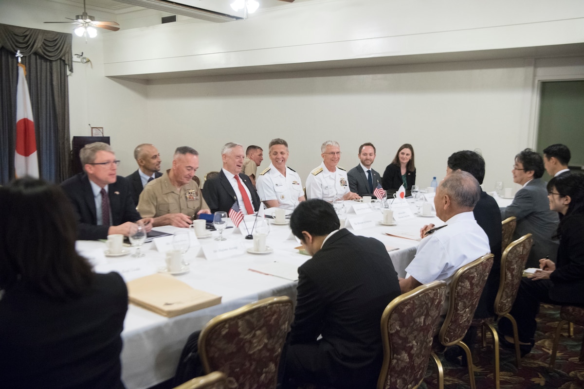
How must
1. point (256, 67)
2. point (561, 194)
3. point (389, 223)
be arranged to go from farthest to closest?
1. point (256, 67)
2. point (389, 223)
3. point (561, 194)

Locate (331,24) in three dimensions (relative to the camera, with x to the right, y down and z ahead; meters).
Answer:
(0.59, -2.52, 7.12)

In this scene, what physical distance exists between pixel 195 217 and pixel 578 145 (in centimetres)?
544

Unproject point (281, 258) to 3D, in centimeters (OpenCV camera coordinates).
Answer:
(-6, 37, 279)

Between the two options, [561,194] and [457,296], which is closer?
[457,296]

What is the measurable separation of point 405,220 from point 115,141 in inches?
315

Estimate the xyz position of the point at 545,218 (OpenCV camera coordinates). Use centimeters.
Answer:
(224, 21, 425)

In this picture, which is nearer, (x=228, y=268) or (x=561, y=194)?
(x=228, y=268)

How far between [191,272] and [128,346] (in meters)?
0.74

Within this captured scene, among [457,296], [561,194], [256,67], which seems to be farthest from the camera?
[256,67]

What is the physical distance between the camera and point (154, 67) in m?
9.41

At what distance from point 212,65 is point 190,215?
5.13 m

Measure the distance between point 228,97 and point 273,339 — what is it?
27.3ft

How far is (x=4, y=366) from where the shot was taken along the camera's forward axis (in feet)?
4.04

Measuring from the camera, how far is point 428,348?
2.13 m

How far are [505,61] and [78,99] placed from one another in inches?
310

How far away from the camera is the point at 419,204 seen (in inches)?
194

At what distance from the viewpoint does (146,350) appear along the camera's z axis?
176cm

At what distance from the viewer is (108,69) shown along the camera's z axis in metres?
10.0

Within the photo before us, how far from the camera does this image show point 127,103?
1059cm

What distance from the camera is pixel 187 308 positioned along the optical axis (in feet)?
6.10

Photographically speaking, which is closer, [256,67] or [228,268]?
[228,268]

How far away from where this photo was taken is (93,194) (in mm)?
3346
